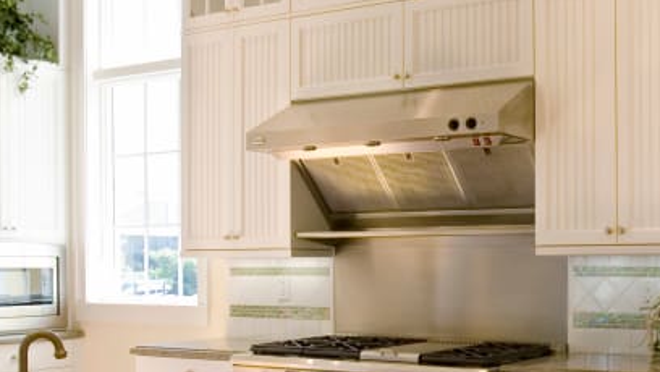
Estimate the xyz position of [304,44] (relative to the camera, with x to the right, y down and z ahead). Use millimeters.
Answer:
(-105, -653, 4750)

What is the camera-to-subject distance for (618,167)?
3.74m

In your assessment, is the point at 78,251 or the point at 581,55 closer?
the point at 581,55

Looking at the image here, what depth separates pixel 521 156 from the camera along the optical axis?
4.15 meters

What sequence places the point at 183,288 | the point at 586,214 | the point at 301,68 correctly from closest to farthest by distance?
the point at 586,214 < the point at 301,68 < the point at 183,288

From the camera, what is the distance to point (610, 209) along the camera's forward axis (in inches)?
148

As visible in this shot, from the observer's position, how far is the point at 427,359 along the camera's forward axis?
381 centimetres

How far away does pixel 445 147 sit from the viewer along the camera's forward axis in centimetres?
418

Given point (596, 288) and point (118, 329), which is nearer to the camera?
point (596, 288)

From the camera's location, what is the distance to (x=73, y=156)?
6080 mm

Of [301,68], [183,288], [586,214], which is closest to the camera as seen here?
[586,214]

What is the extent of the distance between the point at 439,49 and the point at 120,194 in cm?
249

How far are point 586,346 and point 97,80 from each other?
3.37m

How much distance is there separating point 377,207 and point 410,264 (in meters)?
0.31

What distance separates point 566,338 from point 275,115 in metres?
1.71

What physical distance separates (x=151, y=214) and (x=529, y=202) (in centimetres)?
246

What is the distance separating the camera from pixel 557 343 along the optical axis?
13.7 feet

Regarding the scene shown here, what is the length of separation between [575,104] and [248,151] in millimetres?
1638

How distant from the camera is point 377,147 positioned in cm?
428

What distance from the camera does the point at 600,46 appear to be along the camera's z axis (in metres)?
3.81

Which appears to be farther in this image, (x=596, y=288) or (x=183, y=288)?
(x=183, y=288)

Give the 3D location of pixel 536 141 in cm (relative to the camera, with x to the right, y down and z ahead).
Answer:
(84, -18, 398)

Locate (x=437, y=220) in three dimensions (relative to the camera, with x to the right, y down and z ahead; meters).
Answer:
(0.50, 0.16, 4.59)
